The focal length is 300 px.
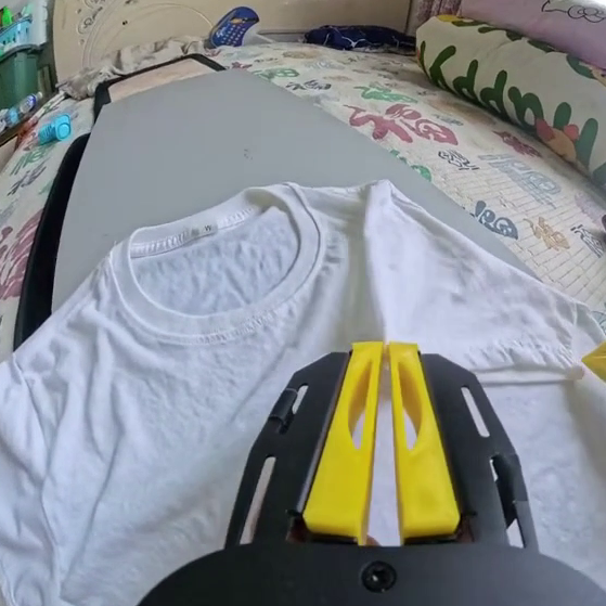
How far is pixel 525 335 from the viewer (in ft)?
1.03

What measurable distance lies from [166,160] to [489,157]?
32.66 inches

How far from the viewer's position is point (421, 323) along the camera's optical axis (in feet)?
1.10

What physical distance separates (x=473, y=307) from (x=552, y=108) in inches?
43.85

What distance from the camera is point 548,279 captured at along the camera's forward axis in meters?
0.41

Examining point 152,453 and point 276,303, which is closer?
point 152,453

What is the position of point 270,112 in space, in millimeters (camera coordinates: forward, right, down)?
(805, -121, -545)

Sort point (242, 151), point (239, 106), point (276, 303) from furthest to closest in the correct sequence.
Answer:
point (239, 106) > point (242, 151) > point (276, 303)

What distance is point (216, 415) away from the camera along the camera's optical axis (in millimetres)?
288

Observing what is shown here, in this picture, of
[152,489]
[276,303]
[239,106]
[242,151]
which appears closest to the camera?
[152,489]

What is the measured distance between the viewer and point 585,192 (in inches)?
26.40

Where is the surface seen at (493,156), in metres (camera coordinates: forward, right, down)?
(0.714, 0.521, -0.450)

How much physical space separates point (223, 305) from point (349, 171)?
0.37 meters

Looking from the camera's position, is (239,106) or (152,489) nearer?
(152,489)

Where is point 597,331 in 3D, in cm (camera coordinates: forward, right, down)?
(30.5, 43.2, 3.1)

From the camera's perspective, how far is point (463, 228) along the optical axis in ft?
1.50

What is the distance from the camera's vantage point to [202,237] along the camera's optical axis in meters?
0.43

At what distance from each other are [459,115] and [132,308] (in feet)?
4.02

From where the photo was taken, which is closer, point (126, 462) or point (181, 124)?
point (126, 462)

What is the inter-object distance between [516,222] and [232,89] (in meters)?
1.08

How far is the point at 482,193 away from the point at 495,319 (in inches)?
14.89

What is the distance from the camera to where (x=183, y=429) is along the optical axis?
280 millimetres

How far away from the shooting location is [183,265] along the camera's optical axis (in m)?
0.41
